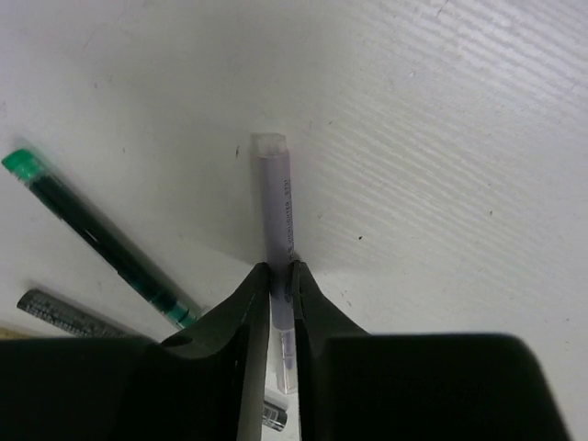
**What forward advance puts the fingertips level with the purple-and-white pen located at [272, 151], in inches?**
0.9 in from the fingertips.

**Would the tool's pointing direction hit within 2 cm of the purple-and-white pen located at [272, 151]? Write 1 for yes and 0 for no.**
0

